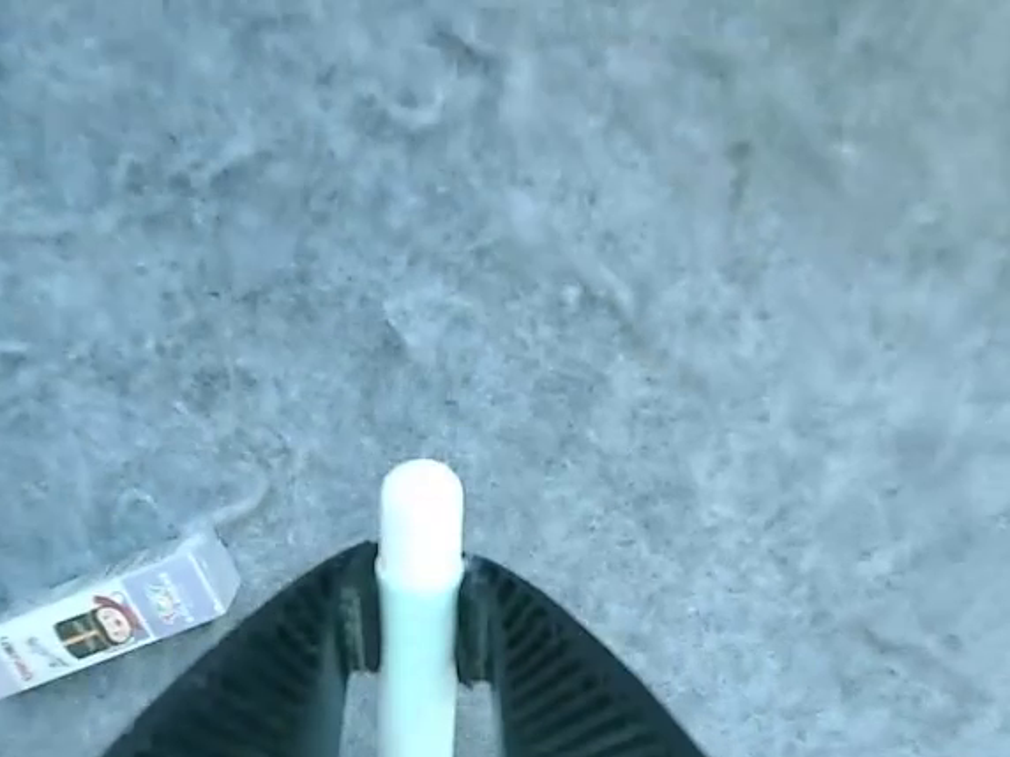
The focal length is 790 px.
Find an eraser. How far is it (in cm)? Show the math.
Location: (165, 592)
Edge pixels: (82, 578), (113, 657)
Apparent span = √((113 - 82)² + (657 - 578)²) = 85 px
Physical span ≈ 1.8 cm
Distance from the camera = focal length × physical span / apparent span = 790 × 1.8 / 85 = 16.7 cm
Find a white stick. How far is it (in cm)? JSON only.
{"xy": [419, 569], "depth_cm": 12.4}
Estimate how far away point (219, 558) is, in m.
0.177
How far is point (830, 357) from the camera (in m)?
0.167
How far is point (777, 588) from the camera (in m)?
0.184
